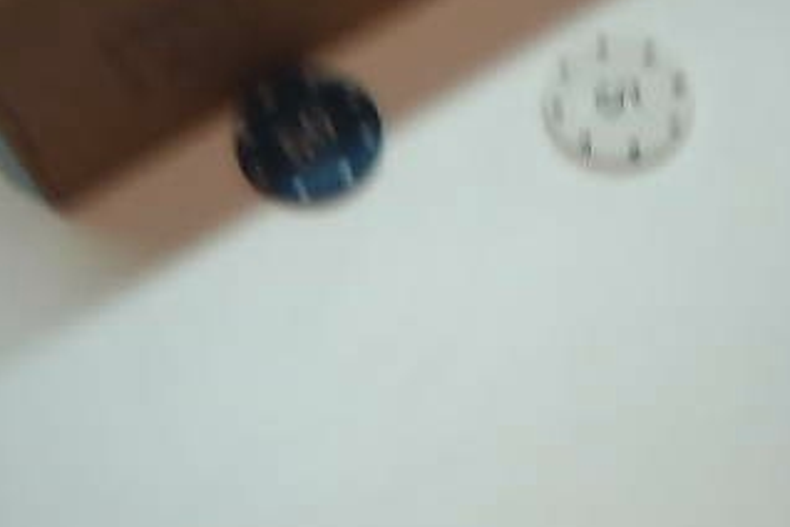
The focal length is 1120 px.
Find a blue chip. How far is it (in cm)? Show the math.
Pixel: (309, 132)
Edge pixels: (237, 135), (381, 135)
Apparent size = 381 - 237 = 144 px
Real size ≈ 3.7 cm
Depth = focal length · real size / apparent size = 1120 · 3.7 / 144 = 28.8 cm
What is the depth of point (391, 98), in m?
0.295
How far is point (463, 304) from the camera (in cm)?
27.0
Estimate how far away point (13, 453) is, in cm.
26.2
